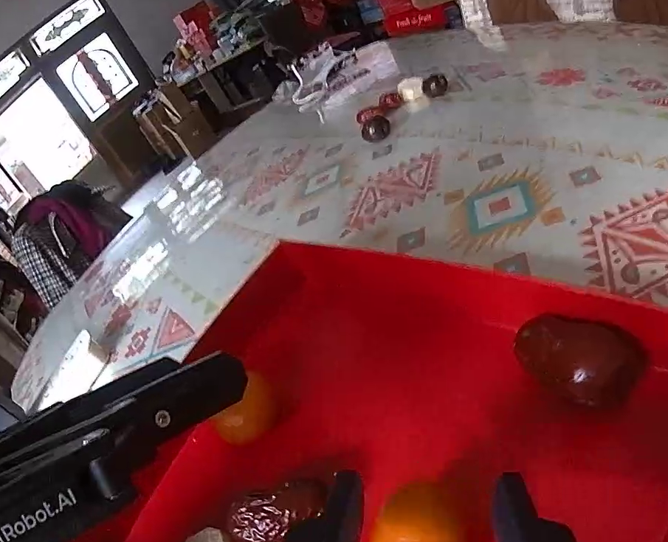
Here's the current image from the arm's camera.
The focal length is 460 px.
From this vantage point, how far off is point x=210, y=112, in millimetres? Around 4176 mm.
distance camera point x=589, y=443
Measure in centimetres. The camera is 12.8 cm from point x=589, y=443.
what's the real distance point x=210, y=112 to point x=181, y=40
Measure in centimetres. I get 85.8 cm.
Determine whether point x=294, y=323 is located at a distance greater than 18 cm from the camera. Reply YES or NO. YES
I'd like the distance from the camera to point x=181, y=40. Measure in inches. Around 155.0 in.
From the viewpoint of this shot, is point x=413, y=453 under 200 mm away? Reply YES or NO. YES
